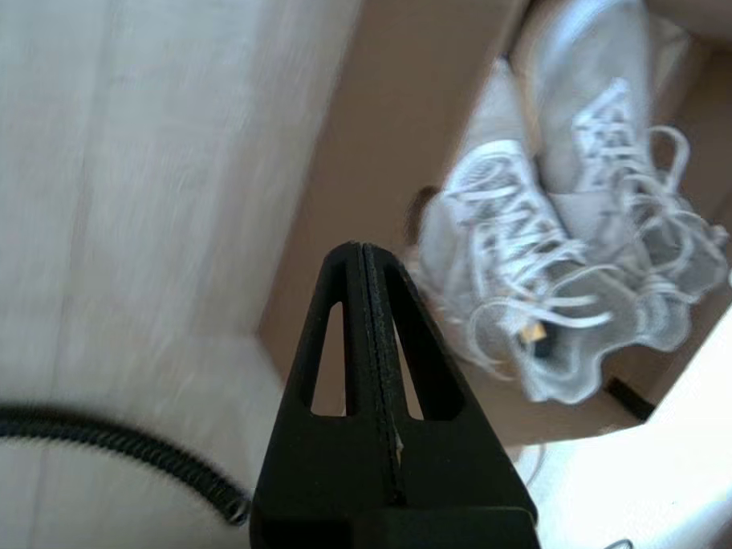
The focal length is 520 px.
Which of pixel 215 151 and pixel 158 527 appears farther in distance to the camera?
pixel 158 527

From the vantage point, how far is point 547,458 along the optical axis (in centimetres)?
73.4

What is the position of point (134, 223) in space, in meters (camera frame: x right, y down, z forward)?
(-0.141, -0.031, 0.304)

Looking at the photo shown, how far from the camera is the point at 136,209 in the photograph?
11.83 inches

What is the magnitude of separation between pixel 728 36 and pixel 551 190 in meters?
0.191

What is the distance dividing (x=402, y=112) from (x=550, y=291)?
0.177m

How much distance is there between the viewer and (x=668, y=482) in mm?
962

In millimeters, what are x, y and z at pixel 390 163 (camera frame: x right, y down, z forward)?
(11, -56, 267)

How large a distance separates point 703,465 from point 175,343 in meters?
1.026

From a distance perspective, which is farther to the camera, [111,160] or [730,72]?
[730,72]

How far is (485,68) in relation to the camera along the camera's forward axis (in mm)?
222

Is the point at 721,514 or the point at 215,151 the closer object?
the point at 215,151

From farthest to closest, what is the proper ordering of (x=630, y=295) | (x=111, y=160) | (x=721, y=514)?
(x=721, y=514) > (x=630, y=295) > (x=111, y=160)

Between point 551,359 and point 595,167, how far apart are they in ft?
0.470

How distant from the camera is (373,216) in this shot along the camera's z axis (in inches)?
10.82

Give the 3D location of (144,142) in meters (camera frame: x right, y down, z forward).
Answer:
(-0.126, -0.075, 0.284)

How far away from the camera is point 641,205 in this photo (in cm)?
36.8

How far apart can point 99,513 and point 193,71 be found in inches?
14.10

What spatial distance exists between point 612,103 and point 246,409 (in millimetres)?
345

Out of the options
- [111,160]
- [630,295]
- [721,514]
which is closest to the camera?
[111,160]

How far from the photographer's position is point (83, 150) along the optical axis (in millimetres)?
272

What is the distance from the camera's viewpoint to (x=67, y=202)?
0.281 metres

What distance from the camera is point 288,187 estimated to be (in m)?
0.338
